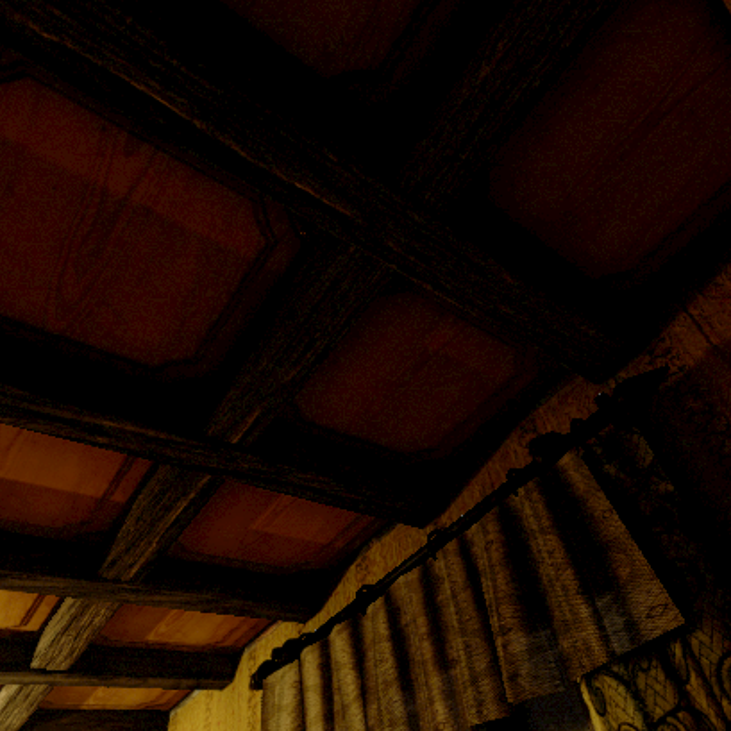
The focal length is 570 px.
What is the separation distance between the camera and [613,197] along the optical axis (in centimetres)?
135

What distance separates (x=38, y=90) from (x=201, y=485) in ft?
3.46

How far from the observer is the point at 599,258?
1464 mm

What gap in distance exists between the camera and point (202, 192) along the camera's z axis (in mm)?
1260

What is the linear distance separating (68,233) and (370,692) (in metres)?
1.42

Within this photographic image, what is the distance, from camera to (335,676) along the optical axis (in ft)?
5.97

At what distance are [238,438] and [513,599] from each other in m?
0.85

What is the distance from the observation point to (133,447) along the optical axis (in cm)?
159

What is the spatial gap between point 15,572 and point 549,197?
197 cm

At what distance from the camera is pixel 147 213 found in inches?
50.5

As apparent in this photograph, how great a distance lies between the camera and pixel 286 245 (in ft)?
4.47

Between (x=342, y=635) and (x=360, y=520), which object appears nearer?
(x=342, y=635)

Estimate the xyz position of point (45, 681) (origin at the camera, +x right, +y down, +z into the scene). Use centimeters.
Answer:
(-137, 138, 256)

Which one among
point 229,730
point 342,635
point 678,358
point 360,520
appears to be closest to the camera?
point 678,358

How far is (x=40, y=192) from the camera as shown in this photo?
1.24 metres

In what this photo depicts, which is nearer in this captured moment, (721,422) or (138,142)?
(138,142)

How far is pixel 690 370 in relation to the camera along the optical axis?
1393mm

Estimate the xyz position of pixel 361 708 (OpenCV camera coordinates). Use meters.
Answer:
(-0.01, 1.05, 1.68)

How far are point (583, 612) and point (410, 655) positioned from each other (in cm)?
62

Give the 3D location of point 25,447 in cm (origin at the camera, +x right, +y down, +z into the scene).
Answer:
(-94, 24, 173)

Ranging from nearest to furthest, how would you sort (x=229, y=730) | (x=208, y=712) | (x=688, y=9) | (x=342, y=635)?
(x=688, y=9) → (x=342, y=635) → (x=229, y=730) → (x=208, y=712)

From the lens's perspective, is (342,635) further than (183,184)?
Yes

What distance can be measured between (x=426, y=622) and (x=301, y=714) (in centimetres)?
71
